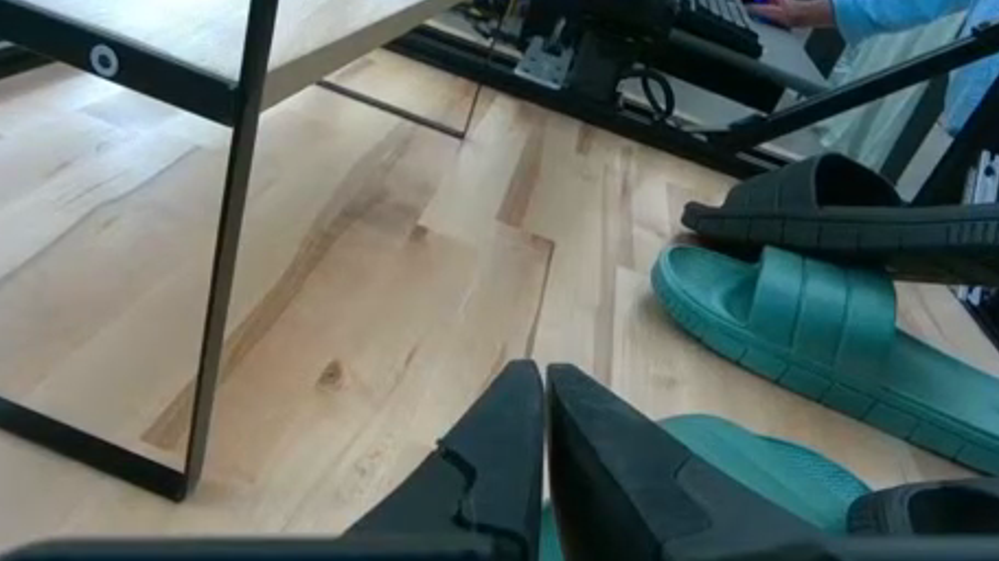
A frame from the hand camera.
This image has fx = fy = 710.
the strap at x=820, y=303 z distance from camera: 422mm
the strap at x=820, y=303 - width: 83mm
